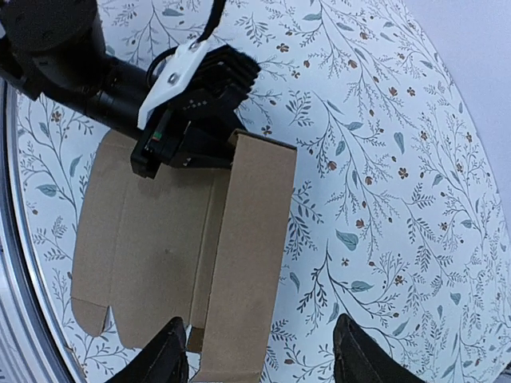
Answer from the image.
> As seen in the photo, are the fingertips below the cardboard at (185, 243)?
Yes.
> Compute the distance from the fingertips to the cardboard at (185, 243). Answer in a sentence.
The cardboard at (185, 243) lies roughly 196 mm from the fingertips.
